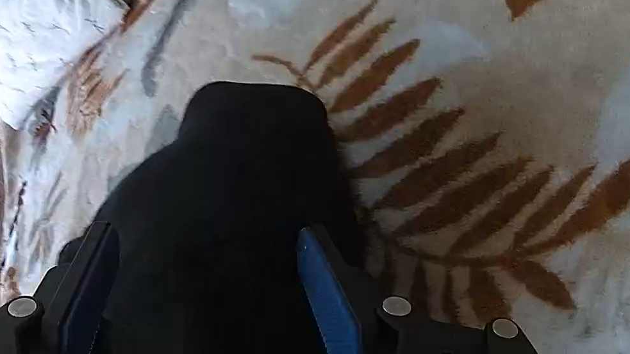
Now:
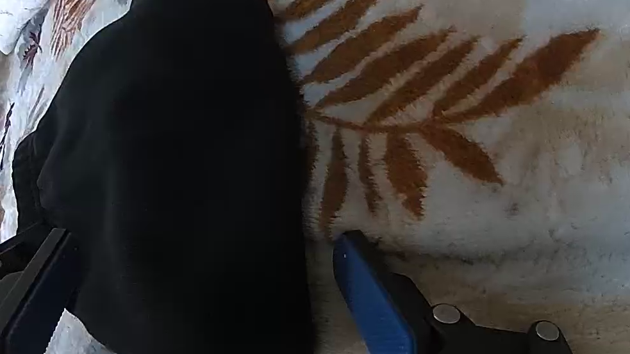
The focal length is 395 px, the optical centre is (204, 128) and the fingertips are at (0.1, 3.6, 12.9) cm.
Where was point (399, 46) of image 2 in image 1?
[479, 175]
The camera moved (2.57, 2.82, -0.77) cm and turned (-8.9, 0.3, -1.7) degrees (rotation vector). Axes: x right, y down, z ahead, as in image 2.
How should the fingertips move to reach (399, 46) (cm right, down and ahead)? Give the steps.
Match in image 1: (479, 175)
Lens distortion: too large to triangulate
Estimated depth ~ 11.4 cm
Right of the camera ~ 6.3 cm
Down from the camera ~ -2.7 cm
Offset = (right, down, depth) - fingertips = (6.3, -2.7, 11.4) - (0.1, 3.6, 12.9) = (6.2, -6.3, -1.5) cm
If I closed now, would that point be between the fingertips? no
